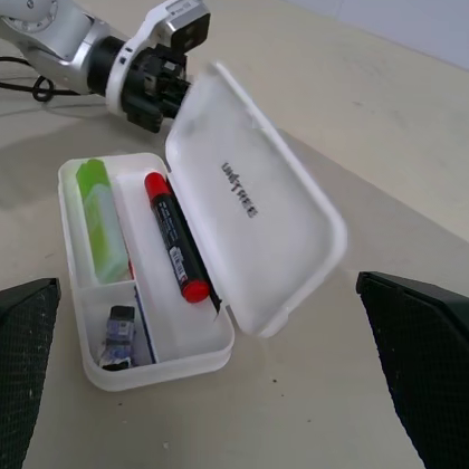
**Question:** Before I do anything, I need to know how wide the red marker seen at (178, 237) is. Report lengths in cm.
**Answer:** about 1.9 cm

